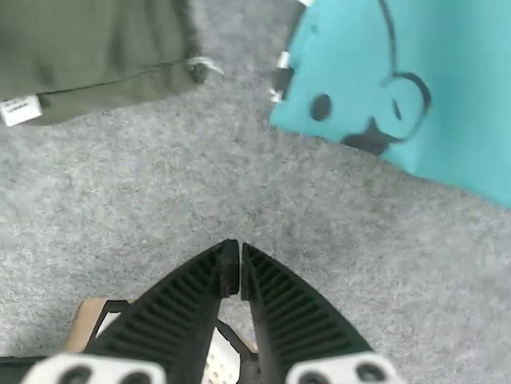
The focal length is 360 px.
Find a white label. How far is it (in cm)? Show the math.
Pixel: (20, 111)
Opposite edges: (16, 98), (24, 121)
Size in the image = sqrt((24 - 16)^2 + (121 - 98)^2) = 24 px
Real size ≈ 1.2 cm
Depth = focal length * real size / size in the image = 360 * 1.2 / 24 = 18.0 cm
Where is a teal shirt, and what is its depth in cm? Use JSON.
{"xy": [408, 88], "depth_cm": 15.1}
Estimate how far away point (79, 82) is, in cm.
18.3
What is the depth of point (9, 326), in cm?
25.5
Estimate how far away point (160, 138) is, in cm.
19.4
